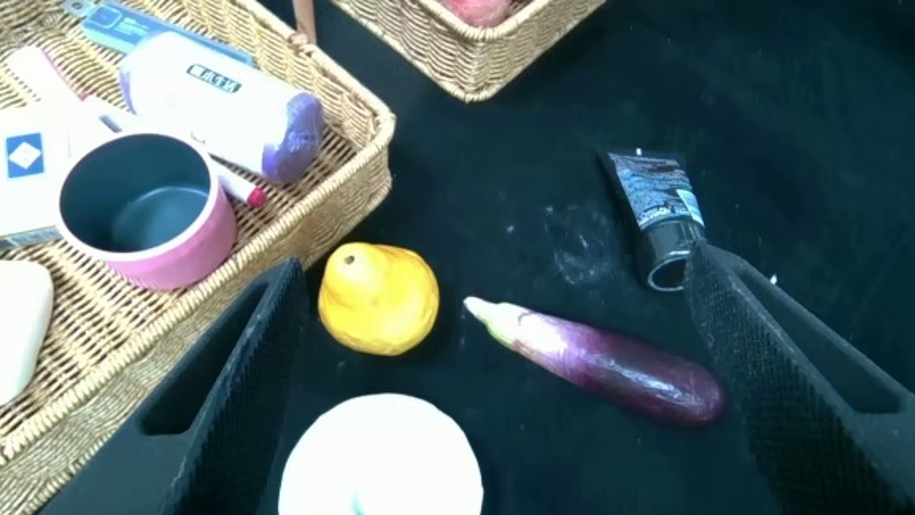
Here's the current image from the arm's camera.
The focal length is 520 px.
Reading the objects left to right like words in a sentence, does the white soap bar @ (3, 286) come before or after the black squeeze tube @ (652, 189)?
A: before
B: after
A: before
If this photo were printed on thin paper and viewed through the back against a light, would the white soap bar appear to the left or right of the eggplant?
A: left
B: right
B: right
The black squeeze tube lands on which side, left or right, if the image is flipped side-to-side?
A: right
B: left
B: left
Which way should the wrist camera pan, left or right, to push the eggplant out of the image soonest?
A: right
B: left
B: left
